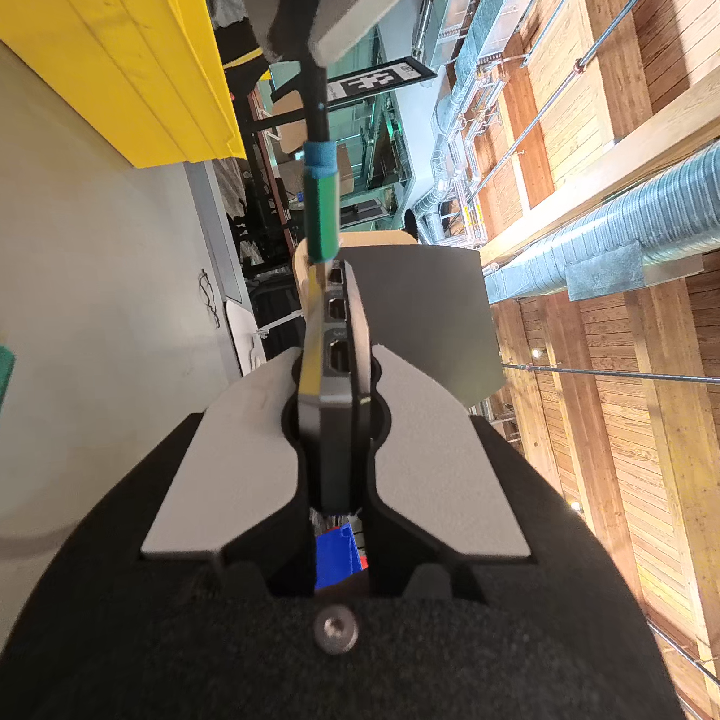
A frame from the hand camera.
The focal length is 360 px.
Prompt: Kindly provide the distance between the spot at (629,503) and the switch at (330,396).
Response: 207.4 inches

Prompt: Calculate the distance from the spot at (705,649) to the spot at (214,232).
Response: 186.1 inches

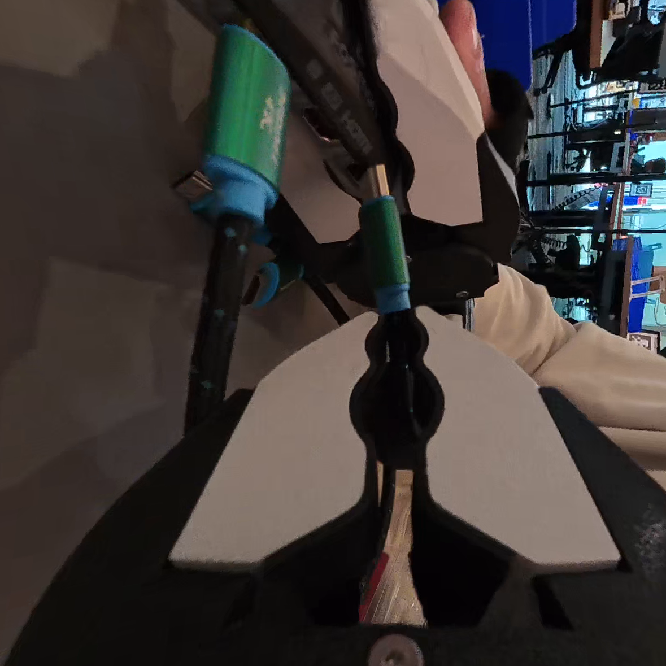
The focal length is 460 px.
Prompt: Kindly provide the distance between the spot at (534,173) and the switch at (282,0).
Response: 178.4 inches

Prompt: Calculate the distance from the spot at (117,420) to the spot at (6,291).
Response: 2.2 inches

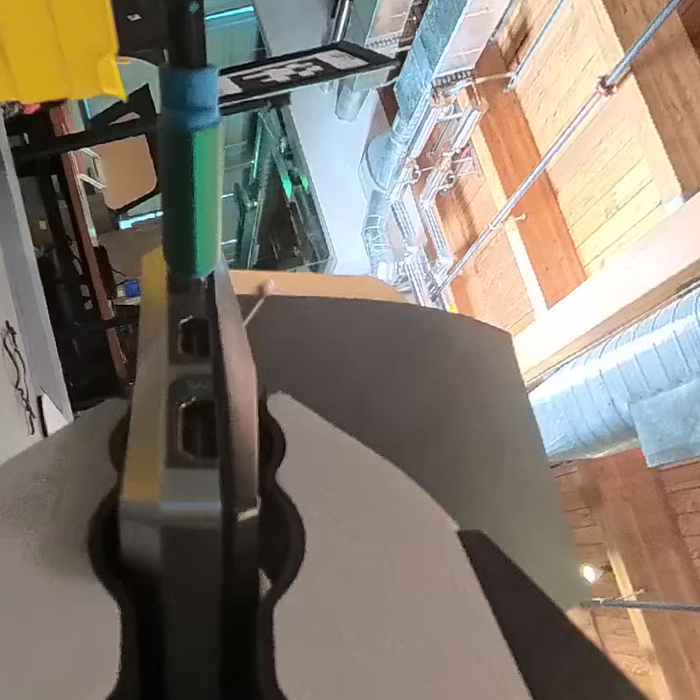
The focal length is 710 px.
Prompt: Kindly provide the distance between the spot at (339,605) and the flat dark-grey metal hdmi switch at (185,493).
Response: 0.9 inches

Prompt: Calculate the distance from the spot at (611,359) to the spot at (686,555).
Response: 70.2 inches

